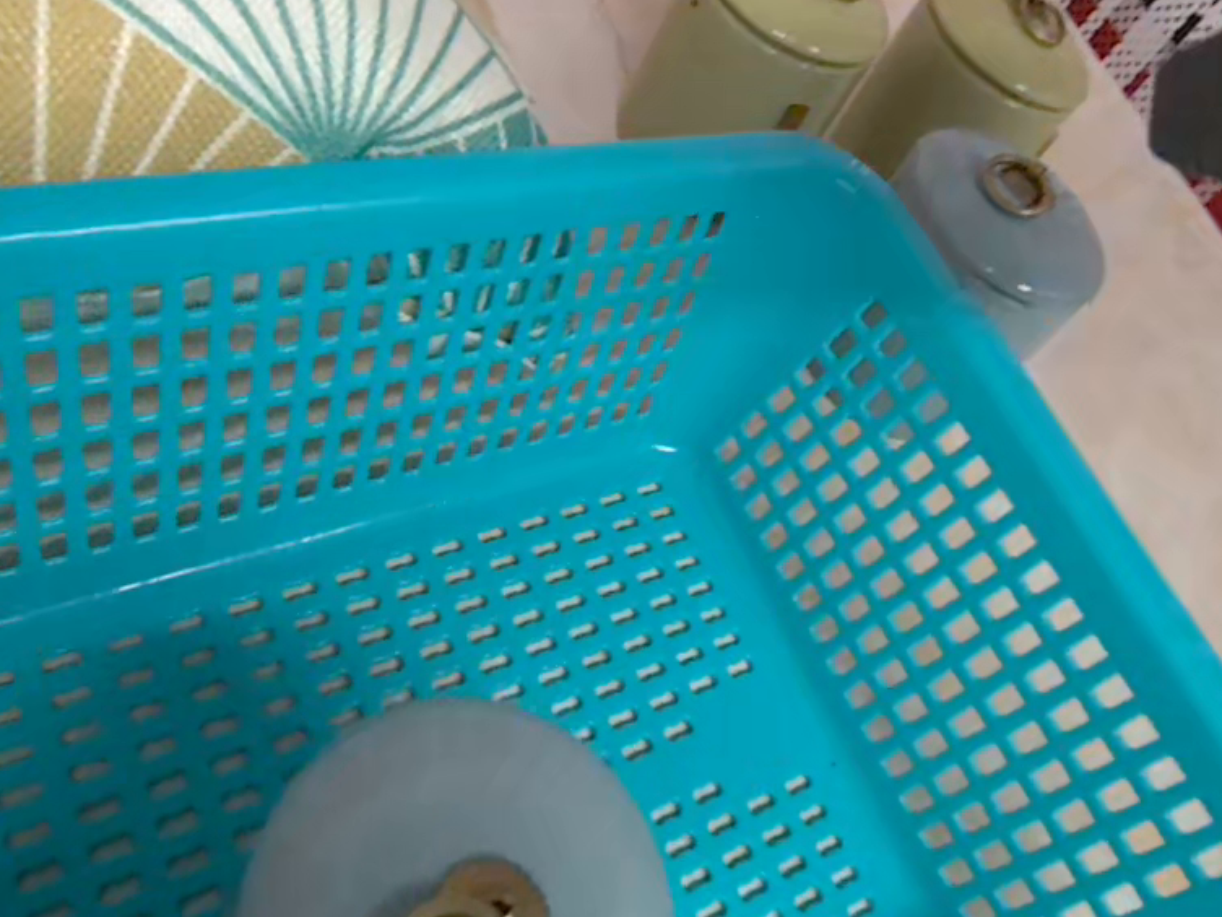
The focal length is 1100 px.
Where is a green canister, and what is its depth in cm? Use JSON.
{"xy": [769, 36], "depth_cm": 39.6}
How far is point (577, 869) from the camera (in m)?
0.20
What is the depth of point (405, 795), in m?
0.20
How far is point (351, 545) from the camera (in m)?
0.32
